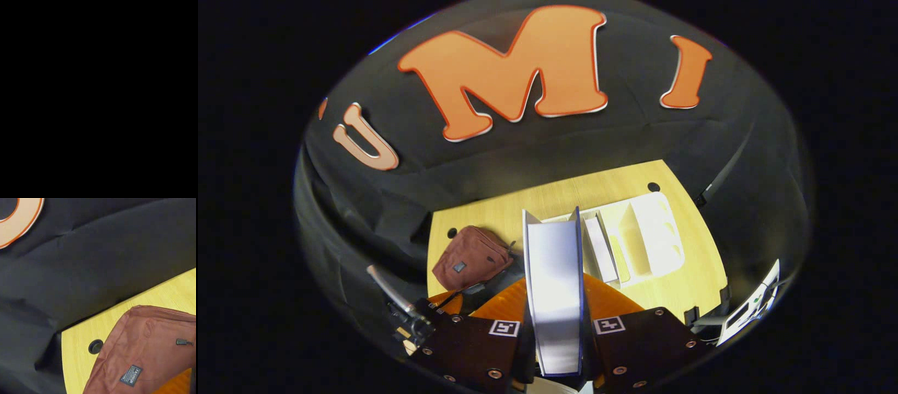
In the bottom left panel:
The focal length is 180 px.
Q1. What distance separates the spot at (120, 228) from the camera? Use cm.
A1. 38

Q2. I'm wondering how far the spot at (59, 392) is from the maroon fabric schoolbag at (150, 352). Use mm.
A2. 342

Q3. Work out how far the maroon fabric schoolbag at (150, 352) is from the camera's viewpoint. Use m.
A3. 0.32

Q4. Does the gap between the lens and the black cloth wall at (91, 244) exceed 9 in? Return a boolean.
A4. True

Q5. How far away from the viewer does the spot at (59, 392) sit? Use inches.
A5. 18

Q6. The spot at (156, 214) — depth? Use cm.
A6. 35

